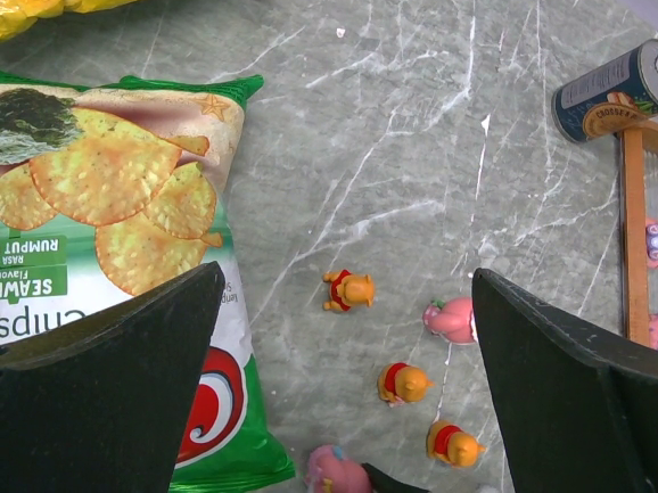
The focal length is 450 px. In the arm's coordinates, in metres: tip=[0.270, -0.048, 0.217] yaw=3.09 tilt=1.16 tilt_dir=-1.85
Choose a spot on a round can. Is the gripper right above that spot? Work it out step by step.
Round can: pixel (639, 85)
Going straight down, the gripper lands at: (246, 297)
Offset right in the picture ≈ 0.348 m
Offset up in the picture ≈ 0.211 m
Picture right, in the arm's axes = (cos(yaw), sin(yaw)) = (cos(3.09), sin(3.09)) = (-0.999, 0.052)
Picture up, in the arm's axes = (-sin(yaw), cos(yaw)) = (-0.052, -0.999)
Move = offset right × picture right + offset up × picture up = 0.348 × (-0.999, 0.052) + 0.211 × (-0.052, -0.999) = (-0.359, -0.193) m
Goal = tip + move = (0.270, -0.048) + (-0.359, -0.193) = (-0.089, -0.241) m
Distance to move = √((-0.359)² + (-0.193)²) = 0.408 m
Lined up (within 0.02 m)? 0.408 ≥ 0.02, so no
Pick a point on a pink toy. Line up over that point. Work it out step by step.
Pink toy: pixel (449, 319)
Going straight down, the gripper lands at: (246, 297)
Offset right in the picture ≈ 0.164 m
Offset up in the picture ≈ -0.011 m
Picture right, in the arm's axes = (cos(yaw), sin(yaw)) = (cos(3.09), sin(3.09)) = (-0.999, 0.052)
Picture up, in the arm's axes = (-sin(yaw), cos(yaw)) = (-0.052, -0.999)
Move = offset right × picture right + offset up × picture up = 0.164 × (-0.999, 0.052) + (-0.011) × (-0.052, -0.999) = (-0.163, 0.020) m
Goal = tip + move = (0.270, -0.048) + (-0.163, 0.020) = (0.107, -0.028) m
Distance to move = √((-0.163)² + 0.020²) = 0.164 m
Lined up already (within 0.02 m)? 0.164 ≥ 0.02, so no
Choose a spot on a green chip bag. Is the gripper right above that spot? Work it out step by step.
Green chip bag: pixel (115, 169)
Going straight down, the gripper lands at: (246, 297)
Offset right in the picture ≈ -0.079 m
Offset up in the picture ≈ 0.062 m
Picture right, in the arm's axes = (cos(yaw), sin(yaw)) = (cos(3.09), sin(3.09)) = (-0.999, 0.052)
Picture up, in the arm's axes = (-sin(yaw), cos(yaw)) = (-0.052, -0.999)
Move = offset right × picture right + offset up × picture up = -0.079 × (-0.999, 0.052) + 0.062 × (-0.052, -0.999) = (0.076, -0.066) m
Goal = tip + move = (0.270, -0.048) + (0.076, -0.066) = (0.346, -0.114) m
Distance to move = √(0.076² + (-0.066)²) = 0.101 m
Lined up (within 0.02 m)? 0.101 ≥ 0.02, so no
